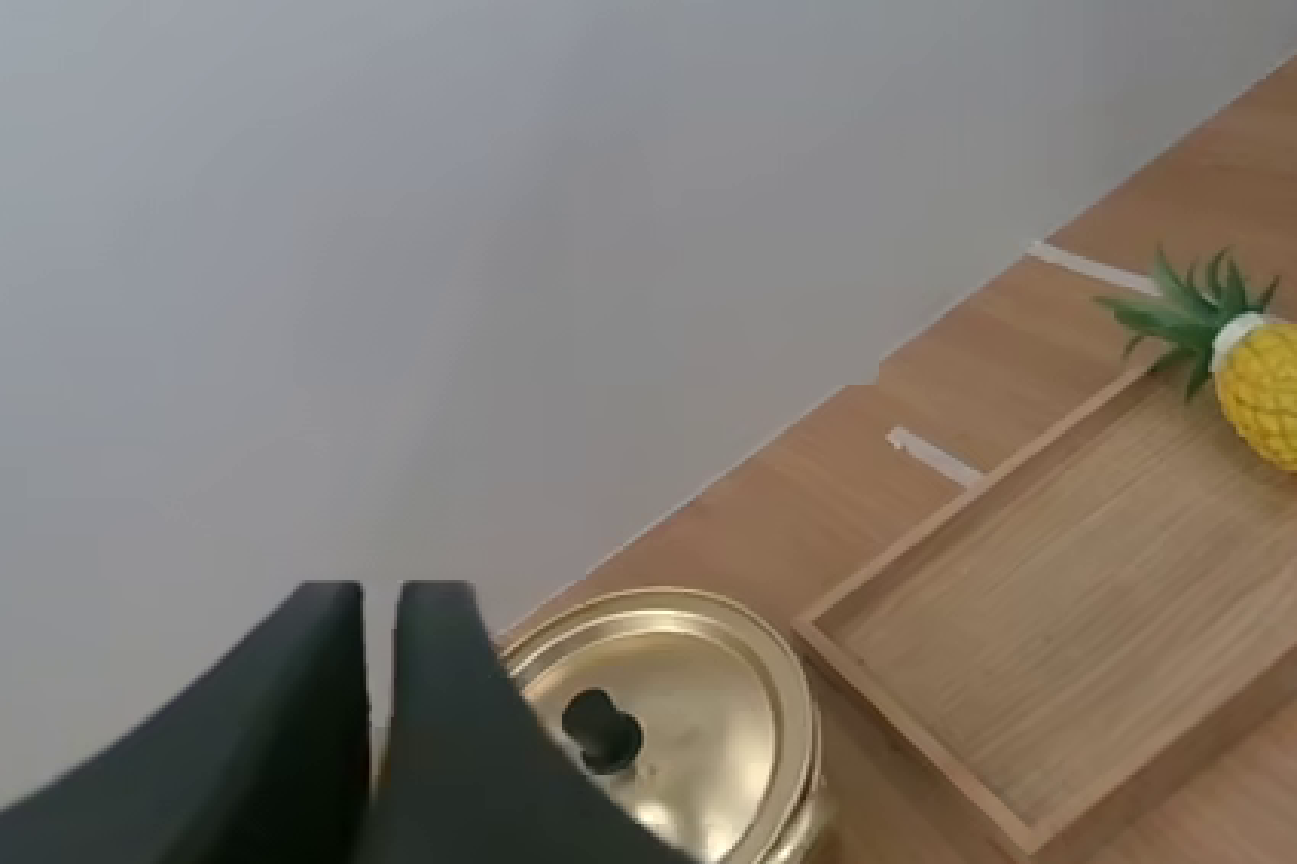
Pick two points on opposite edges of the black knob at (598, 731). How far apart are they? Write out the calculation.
Actual size ≈ 3.7 cm
Edge pixels: (570, 703), (630, 764)
Apparent size = √((630 - 570)² + (764 - 703)²) = 86 px
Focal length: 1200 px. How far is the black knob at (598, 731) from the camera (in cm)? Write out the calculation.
Distance from the camera = focal length · actual size / apparent size = 1200 · 3.7 / 86 = 51.6 cm
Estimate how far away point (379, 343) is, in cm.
59.7
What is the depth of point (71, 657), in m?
0.588
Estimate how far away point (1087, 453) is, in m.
0.639
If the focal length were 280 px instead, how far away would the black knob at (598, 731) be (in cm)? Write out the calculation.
Distance from the camera = focal length · actual size / apparent size = 280 · 3.7 / 86 = 12.0 cm
